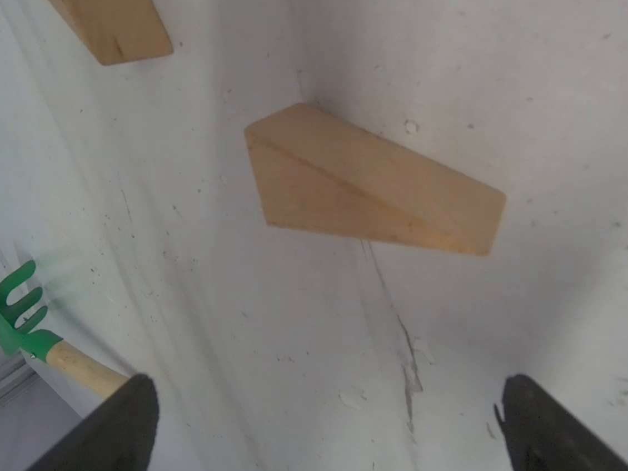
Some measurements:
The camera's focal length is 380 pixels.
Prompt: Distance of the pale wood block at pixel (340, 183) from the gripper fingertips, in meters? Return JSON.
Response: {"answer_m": 0.051}

